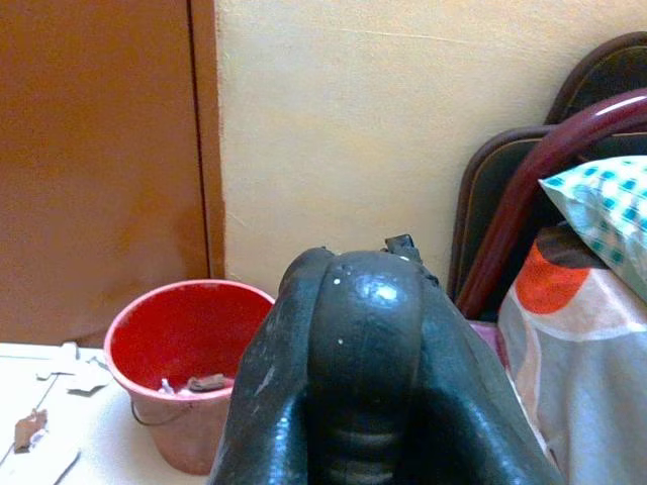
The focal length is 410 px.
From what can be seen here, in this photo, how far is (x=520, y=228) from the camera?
23.42 inches

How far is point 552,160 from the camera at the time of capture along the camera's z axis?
54.6 cm

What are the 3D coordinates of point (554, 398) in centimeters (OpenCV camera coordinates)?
(27.5, 19.3, 48.5)

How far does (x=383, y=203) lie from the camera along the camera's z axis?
733 mm

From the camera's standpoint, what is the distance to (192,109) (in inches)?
25.51

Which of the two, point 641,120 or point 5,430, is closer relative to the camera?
point 641,120

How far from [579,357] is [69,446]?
0.87 metres

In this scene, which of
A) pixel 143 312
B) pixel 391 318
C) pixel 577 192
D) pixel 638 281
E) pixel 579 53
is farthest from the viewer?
pixel 143 312

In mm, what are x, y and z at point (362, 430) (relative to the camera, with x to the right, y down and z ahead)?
(5, 28, 59)

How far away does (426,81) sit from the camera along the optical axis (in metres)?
0.62

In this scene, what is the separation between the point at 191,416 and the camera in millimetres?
647

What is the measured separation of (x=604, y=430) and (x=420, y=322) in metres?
0.49

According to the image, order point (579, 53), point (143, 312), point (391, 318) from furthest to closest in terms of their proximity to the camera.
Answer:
point (143, 312) > point (579, 53) > point (391, 318)

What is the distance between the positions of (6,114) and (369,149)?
0.59m

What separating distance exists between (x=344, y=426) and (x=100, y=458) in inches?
35.84

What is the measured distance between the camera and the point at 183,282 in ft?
2.57

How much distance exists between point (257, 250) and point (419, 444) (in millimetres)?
759

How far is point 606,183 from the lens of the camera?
47.8cm

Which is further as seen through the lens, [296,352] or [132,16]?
[132,16]

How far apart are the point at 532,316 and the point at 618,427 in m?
0.16

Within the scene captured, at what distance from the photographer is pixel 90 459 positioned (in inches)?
29.88

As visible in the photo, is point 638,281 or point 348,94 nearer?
point 638,281

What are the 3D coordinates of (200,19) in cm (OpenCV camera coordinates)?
(-17.8, -31.2, 57.5)
